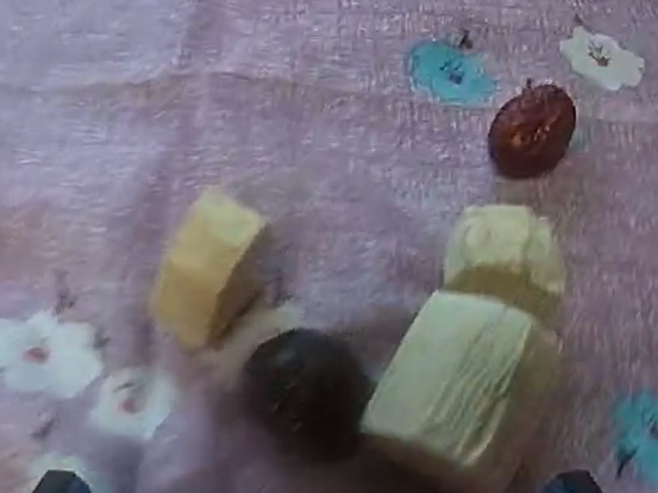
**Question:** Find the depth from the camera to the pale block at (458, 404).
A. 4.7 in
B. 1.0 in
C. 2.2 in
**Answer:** A

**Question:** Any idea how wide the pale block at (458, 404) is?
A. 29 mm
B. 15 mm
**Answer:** A

